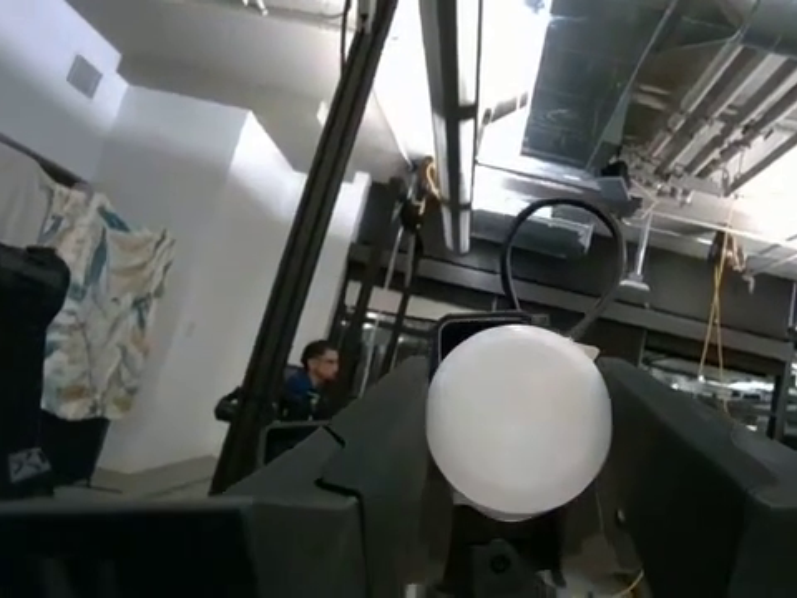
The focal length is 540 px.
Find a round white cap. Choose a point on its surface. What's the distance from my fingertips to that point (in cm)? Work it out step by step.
Where the fingertips would meet: pixel (527, 387), depth ≈ 10.9 cm
Round white cap: pixel (517, 399), depth ≈ 10.2 cm
Forward = object depth - fingertip depth = 10.2 - 10.9 = -0.7 cm
Right of the fingertips ≈ -0.3 cm
Down from the fingertips ≈ 0.1 cm
Straight-line distance = √(forward² + right² + down²) = √((-0.7)² + (-0.3)² + 0.1²) = 0.8 cm
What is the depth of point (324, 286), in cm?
442.1
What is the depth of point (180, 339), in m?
3.987
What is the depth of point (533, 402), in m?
0.101
